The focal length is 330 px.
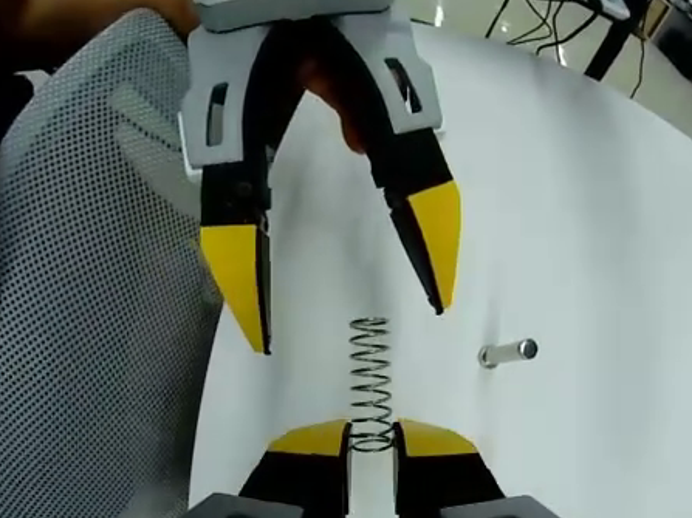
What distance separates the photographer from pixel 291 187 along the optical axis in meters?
0.260

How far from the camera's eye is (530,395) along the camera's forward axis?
0.192 m

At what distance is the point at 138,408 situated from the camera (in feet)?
0.599

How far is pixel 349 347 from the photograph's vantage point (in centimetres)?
21.2

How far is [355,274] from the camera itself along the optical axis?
23.0 cm

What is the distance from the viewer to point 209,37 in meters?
0.100

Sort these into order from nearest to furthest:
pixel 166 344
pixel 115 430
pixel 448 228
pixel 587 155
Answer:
1. pixel 448 228
2. pixel 115 430
3. pixel 166 344
4. pixel 587 155

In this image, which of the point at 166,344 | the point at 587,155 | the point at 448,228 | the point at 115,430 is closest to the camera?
the point at 448,228

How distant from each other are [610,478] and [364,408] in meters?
0.226

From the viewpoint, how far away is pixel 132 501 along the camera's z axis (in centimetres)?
15.2

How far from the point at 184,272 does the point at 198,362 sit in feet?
0.252

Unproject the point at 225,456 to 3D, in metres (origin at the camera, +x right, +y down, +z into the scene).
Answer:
(-0.085, 0.133, 0.184)

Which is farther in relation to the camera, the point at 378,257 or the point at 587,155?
the point at 587,155

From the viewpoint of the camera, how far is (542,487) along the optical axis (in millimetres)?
163

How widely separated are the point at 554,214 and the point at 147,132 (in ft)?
1.070

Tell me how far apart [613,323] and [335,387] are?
0.782ft

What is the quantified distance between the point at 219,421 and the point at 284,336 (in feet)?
0.254

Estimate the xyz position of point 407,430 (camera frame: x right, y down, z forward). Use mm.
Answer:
(20, 56, 95)

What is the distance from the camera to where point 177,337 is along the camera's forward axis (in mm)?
223

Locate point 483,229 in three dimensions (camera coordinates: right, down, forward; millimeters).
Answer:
(108, -24, 242)

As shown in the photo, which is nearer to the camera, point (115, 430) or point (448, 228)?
point (448, 228)

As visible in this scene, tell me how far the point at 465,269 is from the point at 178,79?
0.249m
